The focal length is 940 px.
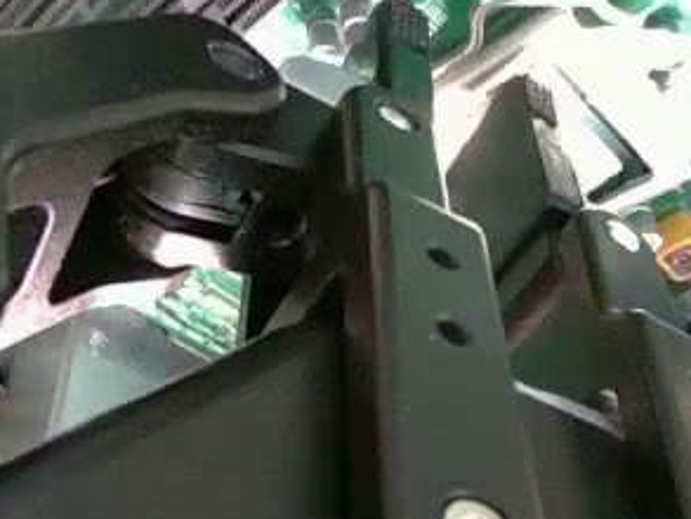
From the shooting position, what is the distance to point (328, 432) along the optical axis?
7.9 centimetres

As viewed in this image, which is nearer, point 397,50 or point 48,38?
point 48,38

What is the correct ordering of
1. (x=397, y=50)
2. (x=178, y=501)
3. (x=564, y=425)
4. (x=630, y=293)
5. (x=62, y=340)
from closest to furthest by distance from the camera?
(x=178, y=501) → (x=564, y=425) → (x=630, y=293) → (x=397, y=50) → (x=62, y=340)

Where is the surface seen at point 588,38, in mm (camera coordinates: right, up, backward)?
(40, 36, -155)

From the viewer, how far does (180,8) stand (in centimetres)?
14.9

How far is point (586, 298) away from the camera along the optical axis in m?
0.114

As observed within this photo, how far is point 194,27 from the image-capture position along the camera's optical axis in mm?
119

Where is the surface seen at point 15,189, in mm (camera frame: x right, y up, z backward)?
(-31, 6, -89)

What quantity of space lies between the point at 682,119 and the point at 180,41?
0.094 metres

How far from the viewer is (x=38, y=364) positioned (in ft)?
0.733

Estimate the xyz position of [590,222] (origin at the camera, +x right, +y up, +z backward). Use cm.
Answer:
(3.3, 0.5, -12.4)

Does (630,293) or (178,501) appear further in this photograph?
(630,293)

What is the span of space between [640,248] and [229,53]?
0.059 metres

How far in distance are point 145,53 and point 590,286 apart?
59 mm

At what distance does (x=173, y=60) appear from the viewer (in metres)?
0.111

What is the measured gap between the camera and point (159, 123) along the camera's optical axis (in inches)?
4.08

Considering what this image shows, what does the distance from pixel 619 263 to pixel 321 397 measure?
0.176 ft

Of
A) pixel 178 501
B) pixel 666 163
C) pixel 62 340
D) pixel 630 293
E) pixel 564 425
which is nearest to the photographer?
pixel 178 501

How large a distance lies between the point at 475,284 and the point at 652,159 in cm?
9.0

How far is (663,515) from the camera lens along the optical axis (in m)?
0.083

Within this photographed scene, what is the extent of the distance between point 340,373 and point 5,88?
0.043 m

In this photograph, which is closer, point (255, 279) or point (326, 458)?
point (326, 458)

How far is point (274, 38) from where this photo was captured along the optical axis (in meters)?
0.155
